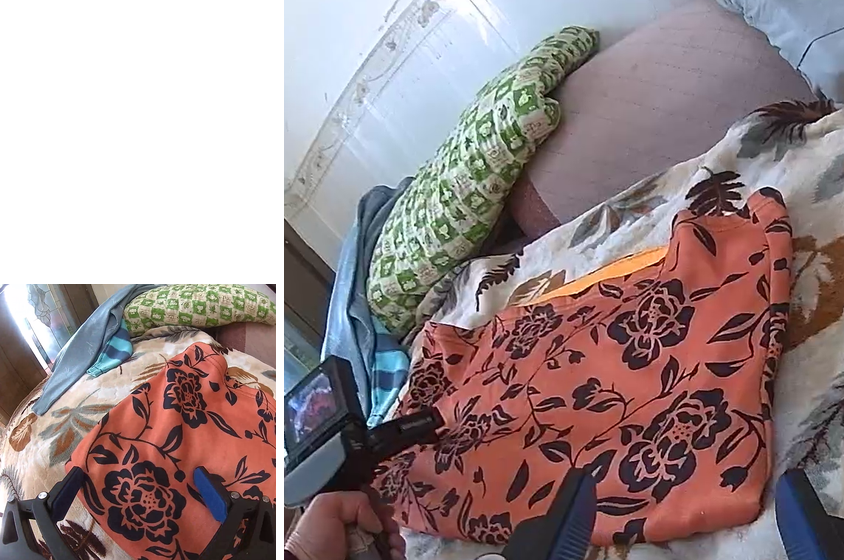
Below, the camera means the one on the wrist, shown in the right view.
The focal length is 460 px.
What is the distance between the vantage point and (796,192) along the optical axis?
36.0cm

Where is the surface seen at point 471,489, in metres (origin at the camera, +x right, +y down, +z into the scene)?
(-0.080, 0.158, 0.328)

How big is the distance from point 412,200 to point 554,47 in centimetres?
35.7

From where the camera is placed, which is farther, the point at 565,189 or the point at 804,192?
the point at 565,189

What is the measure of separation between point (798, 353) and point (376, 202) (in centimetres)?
91.8

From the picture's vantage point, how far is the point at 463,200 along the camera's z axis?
0.71 metres

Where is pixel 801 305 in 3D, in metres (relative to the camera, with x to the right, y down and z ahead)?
(0.159, 0.014, 0.277)

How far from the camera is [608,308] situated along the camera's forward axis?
1.297ft

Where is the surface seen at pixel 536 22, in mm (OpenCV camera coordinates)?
(-90, -543, 859)

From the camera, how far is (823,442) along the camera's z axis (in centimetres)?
17.7

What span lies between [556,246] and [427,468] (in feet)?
1.21

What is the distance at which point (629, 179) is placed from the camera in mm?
660

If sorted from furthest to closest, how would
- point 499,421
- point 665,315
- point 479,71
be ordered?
1. point 479,71
2. point 499,421
3. point 665,315

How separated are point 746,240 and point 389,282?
653mm

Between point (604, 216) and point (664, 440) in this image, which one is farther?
point (604, 216)

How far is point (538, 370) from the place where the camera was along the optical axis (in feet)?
1.26

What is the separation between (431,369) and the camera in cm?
54.9

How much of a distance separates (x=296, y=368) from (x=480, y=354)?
1025 mm

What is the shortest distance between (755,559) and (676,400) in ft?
0.36

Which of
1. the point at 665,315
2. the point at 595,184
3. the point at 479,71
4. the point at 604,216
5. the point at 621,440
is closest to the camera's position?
the point at 621,440

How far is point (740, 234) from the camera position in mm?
329

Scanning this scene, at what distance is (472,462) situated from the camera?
1.131 ft
